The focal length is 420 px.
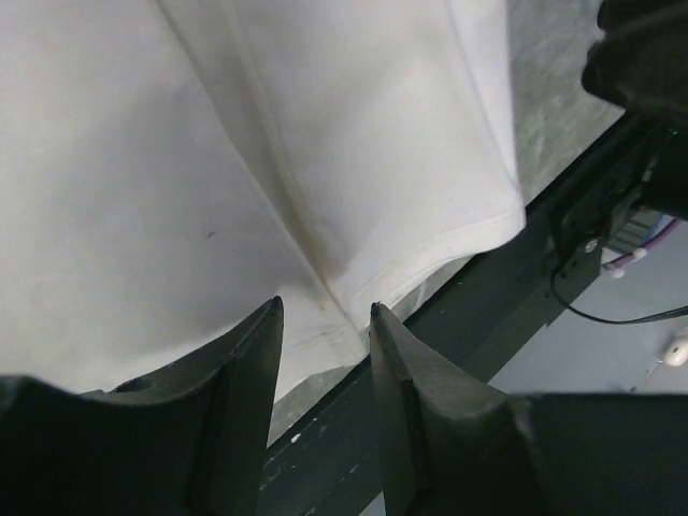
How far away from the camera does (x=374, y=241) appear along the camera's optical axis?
17.9 cm

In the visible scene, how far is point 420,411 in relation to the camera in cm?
6.1

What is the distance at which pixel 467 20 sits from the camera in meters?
0.154

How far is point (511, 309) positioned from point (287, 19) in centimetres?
22.9

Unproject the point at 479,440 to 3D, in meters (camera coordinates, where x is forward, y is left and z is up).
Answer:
(0.040, -0.013, -0.017)

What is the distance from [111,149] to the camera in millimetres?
115

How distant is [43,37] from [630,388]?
76.0 centimetres

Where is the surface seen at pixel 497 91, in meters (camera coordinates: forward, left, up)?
(0.174, -0.064, 0.070)

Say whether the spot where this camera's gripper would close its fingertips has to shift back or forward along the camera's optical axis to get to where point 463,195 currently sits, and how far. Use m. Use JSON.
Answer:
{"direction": "forward", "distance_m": 0.038}

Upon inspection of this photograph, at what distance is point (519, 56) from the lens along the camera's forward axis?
0.186 m

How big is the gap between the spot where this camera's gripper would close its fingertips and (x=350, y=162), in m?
0.056

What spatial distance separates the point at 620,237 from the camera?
337 millimetres

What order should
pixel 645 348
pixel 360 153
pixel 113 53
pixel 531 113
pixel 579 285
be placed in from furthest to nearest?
1. pixel 645 348
2. pixel 579 285
3. pixel 531 113
4. pixel 360 153
5. pixel 113 53

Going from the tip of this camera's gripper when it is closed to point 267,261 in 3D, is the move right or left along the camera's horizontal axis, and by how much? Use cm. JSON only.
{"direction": "left", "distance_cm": 2.2}

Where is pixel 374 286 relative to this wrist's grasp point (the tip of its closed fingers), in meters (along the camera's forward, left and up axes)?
(0.039, -0.020, 0.006)

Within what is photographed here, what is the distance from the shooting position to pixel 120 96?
0.110m

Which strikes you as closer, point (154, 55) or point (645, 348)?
point (154, 55)

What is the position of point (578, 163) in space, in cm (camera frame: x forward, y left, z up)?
(25.6, -14.5, 5.9)

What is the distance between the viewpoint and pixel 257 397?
4.21 inches

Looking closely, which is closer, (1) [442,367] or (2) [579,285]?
(1) [442,367]

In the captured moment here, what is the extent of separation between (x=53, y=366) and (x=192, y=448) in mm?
98

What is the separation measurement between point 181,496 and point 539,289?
27.9 cm

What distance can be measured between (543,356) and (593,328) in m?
0.082

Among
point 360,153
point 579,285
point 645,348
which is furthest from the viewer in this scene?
point 645,348

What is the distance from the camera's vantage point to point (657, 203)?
0.281 meters

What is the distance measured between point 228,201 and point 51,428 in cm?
10.9

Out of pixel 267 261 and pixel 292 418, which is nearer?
pixel 267 261
